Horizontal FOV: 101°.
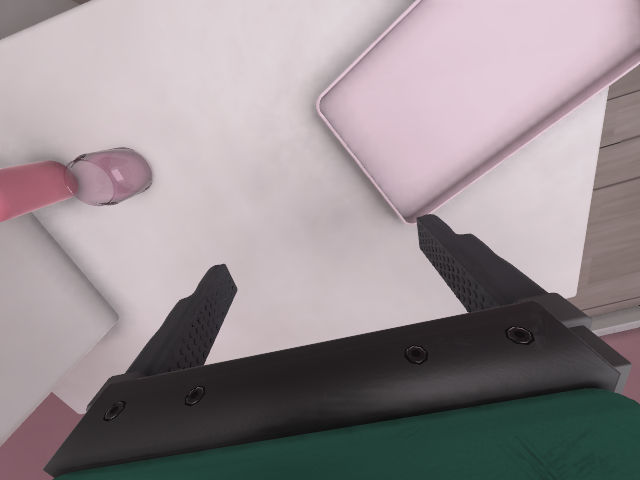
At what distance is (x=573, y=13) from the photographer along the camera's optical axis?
290mm

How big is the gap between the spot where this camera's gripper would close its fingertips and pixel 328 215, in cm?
24.2

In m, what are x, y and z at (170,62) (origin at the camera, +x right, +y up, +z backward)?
(-0.173, 0.205, -0.303)

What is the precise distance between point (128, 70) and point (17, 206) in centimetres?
19.4

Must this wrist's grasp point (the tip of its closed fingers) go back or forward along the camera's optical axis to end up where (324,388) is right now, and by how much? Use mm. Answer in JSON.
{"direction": "back", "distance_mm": 99}

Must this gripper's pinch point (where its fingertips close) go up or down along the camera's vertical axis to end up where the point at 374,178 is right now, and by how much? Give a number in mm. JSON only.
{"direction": "up", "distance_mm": 94}

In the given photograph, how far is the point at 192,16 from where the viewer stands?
0.936 ft

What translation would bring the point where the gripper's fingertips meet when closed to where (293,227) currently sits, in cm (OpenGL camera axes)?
(-4.1, 2.8, -24.5)

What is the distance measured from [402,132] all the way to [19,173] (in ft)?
1.481

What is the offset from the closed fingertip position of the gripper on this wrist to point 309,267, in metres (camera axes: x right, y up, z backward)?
(-0.018, -0.036, -0.277)

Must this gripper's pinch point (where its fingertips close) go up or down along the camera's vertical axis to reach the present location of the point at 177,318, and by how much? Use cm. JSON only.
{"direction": "down", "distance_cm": 2.5}

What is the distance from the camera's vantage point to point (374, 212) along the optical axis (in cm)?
39.0

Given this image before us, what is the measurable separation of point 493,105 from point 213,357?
2.010ft

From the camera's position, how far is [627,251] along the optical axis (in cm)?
127.9

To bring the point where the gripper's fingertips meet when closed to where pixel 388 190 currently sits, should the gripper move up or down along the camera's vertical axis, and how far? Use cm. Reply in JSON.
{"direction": "up", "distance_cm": 7.9}

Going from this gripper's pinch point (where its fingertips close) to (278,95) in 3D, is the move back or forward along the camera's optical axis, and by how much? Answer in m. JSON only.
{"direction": "forward", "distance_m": 0.168}

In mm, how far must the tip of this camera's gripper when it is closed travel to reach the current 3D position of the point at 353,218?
249

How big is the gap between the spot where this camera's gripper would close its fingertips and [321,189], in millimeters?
235

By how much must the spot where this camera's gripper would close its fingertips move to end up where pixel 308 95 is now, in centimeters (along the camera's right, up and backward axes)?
(-1.5, 18.6, -16.9)

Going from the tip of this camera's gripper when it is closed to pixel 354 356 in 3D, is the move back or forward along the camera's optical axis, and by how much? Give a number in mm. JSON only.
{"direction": "back", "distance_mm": 94}
